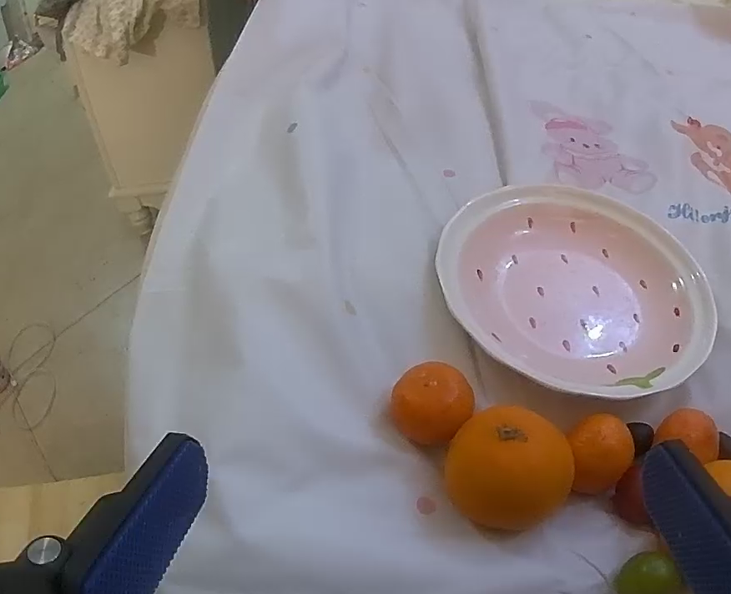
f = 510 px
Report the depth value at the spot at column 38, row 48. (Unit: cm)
Around 216.2 centimetres
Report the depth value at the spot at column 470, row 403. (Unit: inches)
Around 9.9 inches
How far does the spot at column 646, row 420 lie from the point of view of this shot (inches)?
Around 10.4 inches
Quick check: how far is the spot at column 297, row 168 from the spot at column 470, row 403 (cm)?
Around 22.1 centimetres
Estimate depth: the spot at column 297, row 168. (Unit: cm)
Around 37.7 centimetres
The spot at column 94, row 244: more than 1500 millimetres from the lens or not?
No
